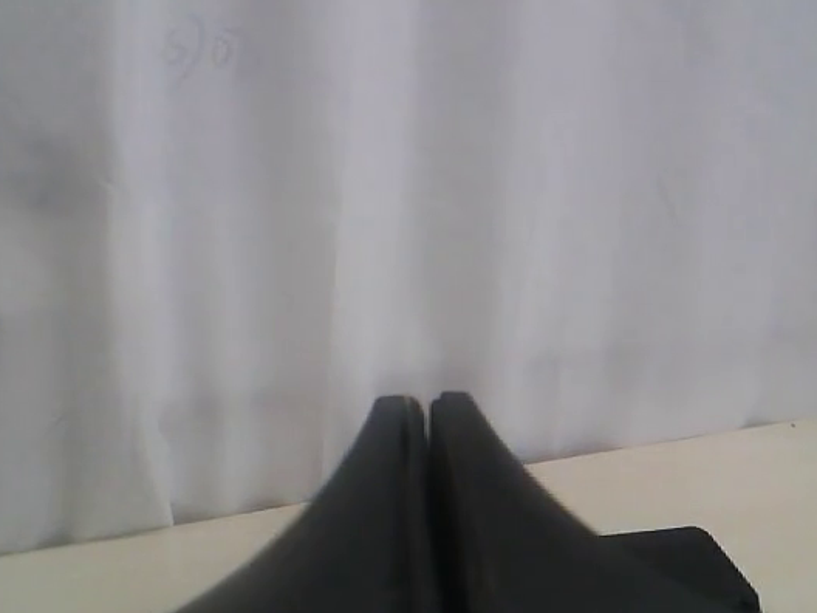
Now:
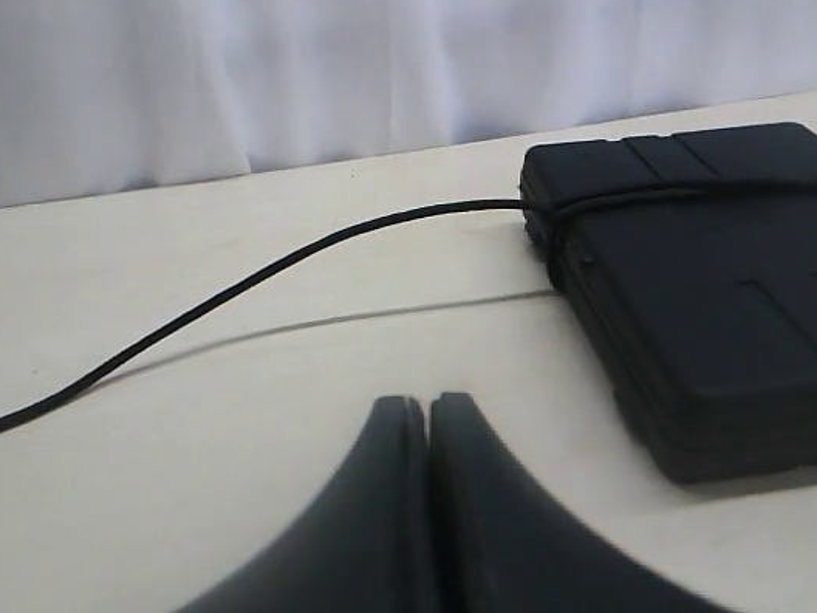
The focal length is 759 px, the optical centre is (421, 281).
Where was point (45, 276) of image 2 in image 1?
out of view
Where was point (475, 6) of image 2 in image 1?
[408, 368]
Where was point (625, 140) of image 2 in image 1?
hidden
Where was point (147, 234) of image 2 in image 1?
out of view
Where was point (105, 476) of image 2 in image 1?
out of view
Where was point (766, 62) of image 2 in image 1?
[673, 408]
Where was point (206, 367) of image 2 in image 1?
out of view
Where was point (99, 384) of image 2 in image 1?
out of view
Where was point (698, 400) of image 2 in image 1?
out of view
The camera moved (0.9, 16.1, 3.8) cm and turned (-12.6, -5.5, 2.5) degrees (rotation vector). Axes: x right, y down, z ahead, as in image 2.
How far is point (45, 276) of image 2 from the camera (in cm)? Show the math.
Same point in image 1: out of view, so can't triangulate
Depth by eye ≈ 54.3 cm
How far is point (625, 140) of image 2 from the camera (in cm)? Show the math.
Same point in image 1: hidden, so can't triangulate
Depth by eye ≈ 55.9 cm
